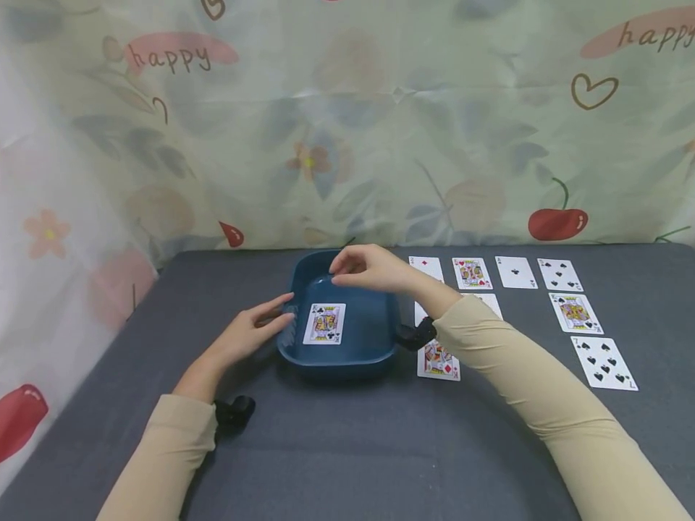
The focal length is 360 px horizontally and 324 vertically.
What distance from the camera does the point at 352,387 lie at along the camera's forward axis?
0.482 m

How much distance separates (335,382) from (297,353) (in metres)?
0.071

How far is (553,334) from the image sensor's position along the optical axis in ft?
1.699

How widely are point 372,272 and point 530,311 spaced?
0.982ft

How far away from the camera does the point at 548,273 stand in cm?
62.3

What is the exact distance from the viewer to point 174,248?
74.9cm

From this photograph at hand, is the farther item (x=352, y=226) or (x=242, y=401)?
(x=352, y=226)

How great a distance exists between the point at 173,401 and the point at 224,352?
0.073 m

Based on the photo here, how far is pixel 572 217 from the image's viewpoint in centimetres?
62.9

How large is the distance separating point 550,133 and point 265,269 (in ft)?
1.753

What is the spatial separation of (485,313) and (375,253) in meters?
0.149

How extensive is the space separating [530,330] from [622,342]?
123 mm

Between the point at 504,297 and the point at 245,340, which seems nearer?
the point at 245,340

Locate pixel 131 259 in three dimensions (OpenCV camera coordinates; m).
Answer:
(-0.364, -0.001, 0.623)

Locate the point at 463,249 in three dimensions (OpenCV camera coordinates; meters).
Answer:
(0.227, -0.025, 0.697)

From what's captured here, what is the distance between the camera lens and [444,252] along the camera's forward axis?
2.269 ft

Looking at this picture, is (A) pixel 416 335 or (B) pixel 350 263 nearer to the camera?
(A) pixel 416 335

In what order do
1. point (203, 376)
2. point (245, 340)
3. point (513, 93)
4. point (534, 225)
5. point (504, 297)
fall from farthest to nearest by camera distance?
point (534, 225)
point (504, 297)
point (513, 93)
point (245, 340)
point (203, 376)

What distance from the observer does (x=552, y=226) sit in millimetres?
648

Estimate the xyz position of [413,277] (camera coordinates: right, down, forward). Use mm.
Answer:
(75, 21, 404)

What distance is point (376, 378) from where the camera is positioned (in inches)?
19.25

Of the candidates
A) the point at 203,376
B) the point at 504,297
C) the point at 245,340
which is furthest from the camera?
the point at 504,297

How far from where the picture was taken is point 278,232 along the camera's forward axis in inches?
27.23
